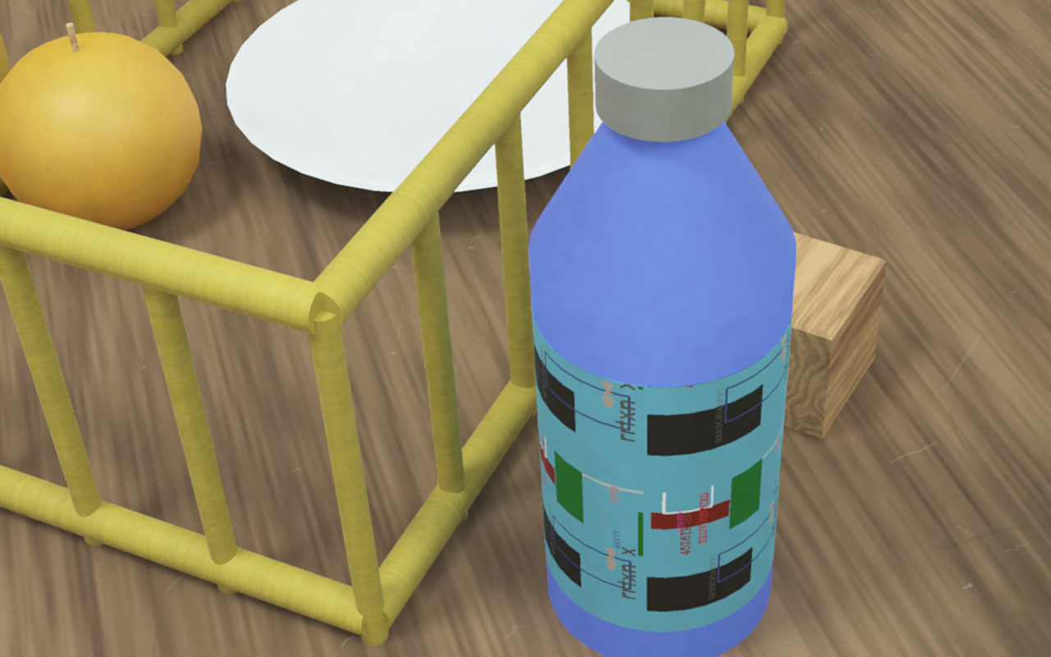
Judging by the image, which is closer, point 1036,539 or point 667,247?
point 667,247

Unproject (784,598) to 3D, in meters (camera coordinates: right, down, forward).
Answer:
(0.072, 0.075, 0.453)

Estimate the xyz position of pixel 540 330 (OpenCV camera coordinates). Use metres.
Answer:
(0.004, 0.000, 0.386)

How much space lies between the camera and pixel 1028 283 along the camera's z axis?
0.552 meters

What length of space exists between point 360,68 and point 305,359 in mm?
175

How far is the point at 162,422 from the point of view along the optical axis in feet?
1.703

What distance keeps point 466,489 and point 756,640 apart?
0.094 metres

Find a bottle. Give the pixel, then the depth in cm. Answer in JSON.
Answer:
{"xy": [661, 357], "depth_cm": 36.5}

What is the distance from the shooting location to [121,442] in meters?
0.513

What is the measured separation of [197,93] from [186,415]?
11.12 inches

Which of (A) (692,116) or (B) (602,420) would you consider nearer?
(A) (692,116)

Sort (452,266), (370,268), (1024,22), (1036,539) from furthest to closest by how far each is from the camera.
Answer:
(1024,22) → (452,266) → (1036,539) → (370,268)

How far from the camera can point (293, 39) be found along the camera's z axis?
0.664 meters

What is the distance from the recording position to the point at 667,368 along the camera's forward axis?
36.7 centimetres

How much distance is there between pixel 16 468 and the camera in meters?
0.506

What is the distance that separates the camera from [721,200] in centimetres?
35.7

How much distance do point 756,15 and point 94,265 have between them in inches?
14.27

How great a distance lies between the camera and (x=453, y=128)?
0.421 m
